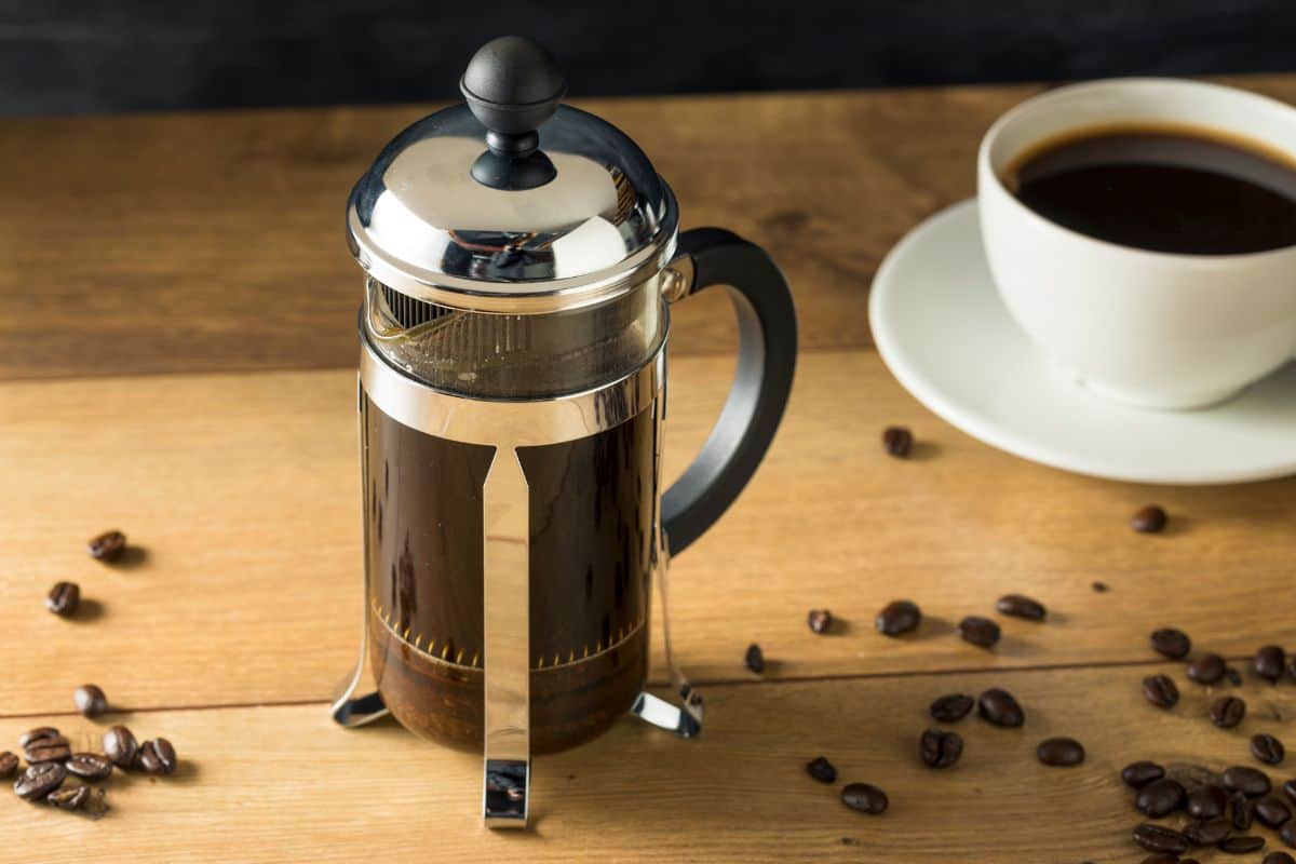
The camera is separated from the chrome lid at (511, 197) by 61 centimetres.
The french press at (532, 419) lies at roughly 63 centimetres from the camera.
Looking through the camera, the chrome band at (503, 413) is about 63 centimetres away.
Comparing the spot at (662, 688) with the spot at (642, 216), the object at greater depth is the spot at (662, 688).
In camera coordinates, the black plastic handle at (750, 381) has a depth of 70 centimetres.
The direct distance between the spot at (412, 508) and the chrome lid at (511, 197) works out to 10 centimetres.
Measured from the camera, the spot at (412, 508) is 66 centimetres away.
